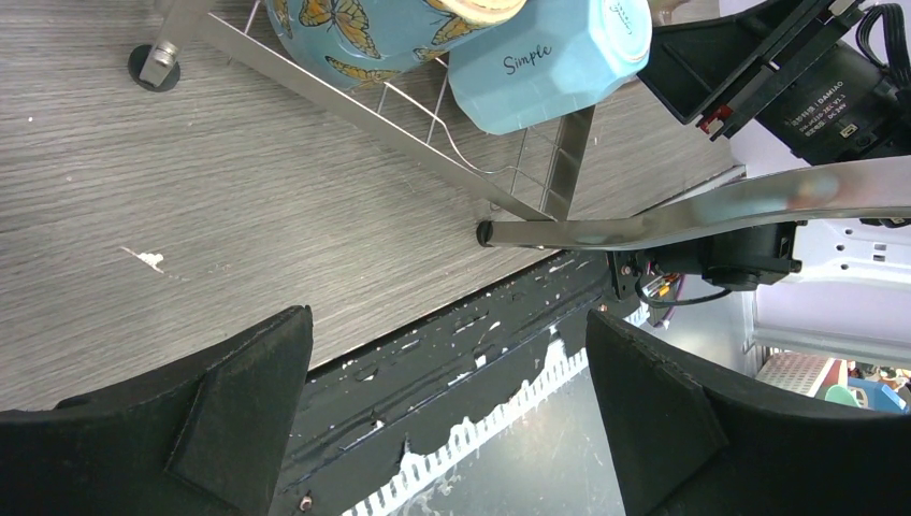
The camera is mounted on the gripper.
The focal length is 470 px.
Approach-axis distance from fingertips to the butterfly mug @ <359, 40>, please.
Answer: 12.9 centimeters forward.
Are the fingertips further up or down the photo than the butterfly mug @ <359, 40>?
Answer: Down.
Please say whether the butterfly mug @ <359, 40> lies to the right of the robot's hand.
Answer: nope
